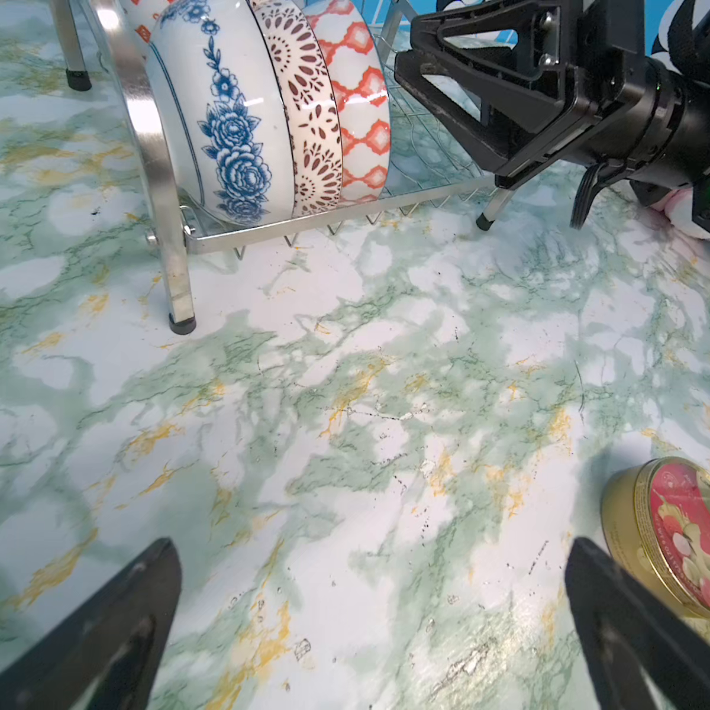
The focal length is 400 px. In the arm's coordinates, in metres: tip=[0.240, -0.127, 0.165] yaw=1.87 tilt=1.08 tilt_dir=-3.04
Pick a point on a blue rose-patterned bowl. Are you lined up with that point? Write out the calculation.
Blue rose-patterned bowl: at (210, 72)
Going straight down, the gripper lands at: (273, 586)
Error right in the picture ≈ -0.069 m
Error up in the picture ≈ 0.178 m
Picture right, in the arm's axes = (cos(yaw), sin(yaw)) = (cos(1.87), sin(1.87)) = (-0.295, 0.956)
Picture up, in the arm's axes = (-sin(yaw), cos(yaw)) = (-0.956, -0.295)
Move = error right × picture right + error up × picture up = -0.069 × (-0.295, 0.956) + 0.178 × (-0.956, -0.295) = (-0.150, -0.118) m
New position = tip + move = (0.240, -0.127) + (-0.150, -0.118) = (0.090, -0.245) m
Length of the move = √((-0.150)² + (-0.118)²) = 0.191 m
Lined up (within 0.02 m)? 0.191 ≥ 0.02, so no
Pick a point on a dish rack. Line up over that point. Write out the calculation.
Dish rack: at (435, 171)
Going straight down, the gripper lands at: (273, 586)
Error right in the picture ≈ 0.134 m
Error up in the picture ≈ 0.376 m
Picture right, in the arm's axes = (cos(yaw), sin(yaw)) = (cos(1.87), sin(1.87)) = (-0.295, 0.956)
Picture up, in the arm's axes = (-sin(yaw), cos(yaw)) = (-0.956, -0.295)
Move = error right × picture right + error up × picture up = 0.134 × (-0.295, 0.956) + 0.376 × (-0.956, -0.295) = (-0.399, 0.017) m
New position = tip + move = (0.240, -0.127) + (-0.399, 0.017) = (-0.159, -0.110) m
Length of the move = √((-0.399)² + 0.017²) = 0.399 m
Lined up already (within 0.02 m)? 0.399 ≥ 0.02, so no
